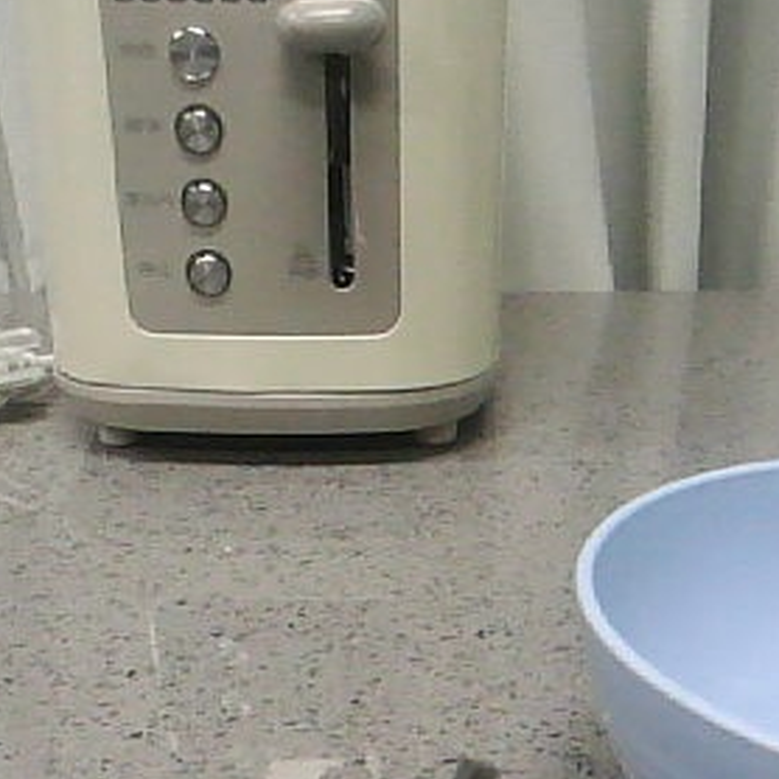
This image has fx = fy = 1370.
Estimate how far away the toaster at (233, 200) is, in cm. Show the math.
Real size ≈ 14.0 cm
Edges: (40, 200), (500, 200)
Apparent size = 500 − 40 = 460 px
Depth = focal length × real size / apparent size = 1370 × 14.0 / 460 = 41.7 cm
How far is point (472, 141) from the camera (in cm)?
41.0
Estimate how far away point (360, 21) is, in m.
0.376
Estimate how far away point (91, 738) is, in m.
0.293
